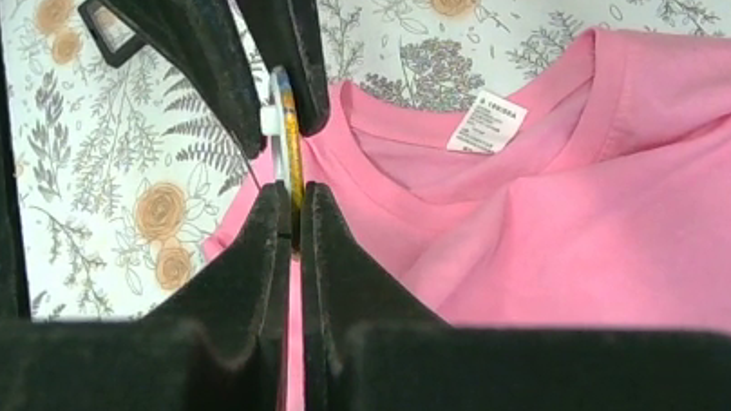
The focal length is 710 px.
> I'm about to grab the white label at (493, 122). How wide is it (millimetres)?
29
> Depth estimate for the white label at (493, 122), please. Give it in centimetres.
40.6
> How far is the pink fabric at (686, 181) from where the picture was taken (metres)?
0.359
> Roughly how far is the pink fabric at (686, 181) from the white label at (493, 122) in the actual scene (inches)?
4.1
